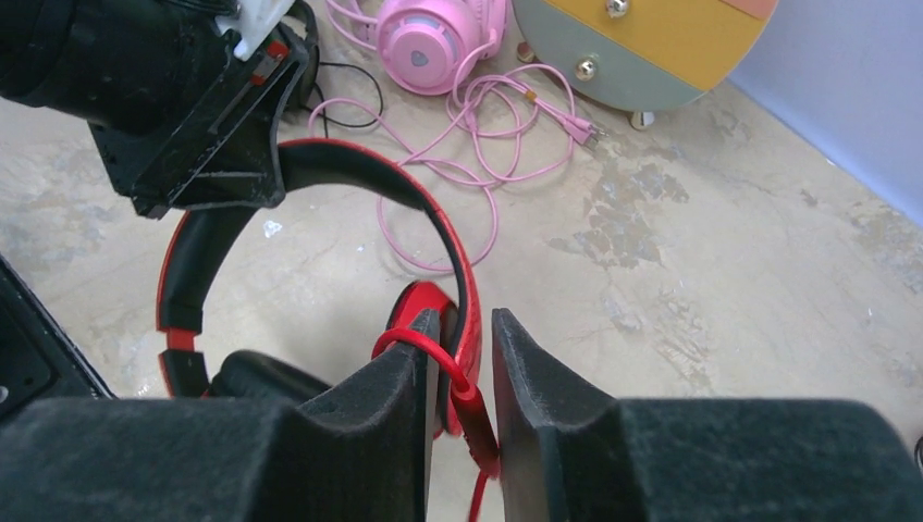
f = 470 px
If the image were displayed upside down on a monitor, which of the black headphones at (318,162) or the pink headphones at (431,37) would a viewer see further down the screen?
the pink headphones
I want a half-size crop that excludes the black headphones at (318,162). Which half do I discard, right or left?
left
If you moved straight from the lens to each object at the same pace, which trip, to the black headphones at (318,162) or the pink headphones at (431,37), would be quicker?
the black headphones
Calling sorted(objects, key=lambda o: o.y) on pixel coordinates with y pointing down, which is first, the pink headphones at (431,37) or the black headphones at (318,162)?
the pink headphones
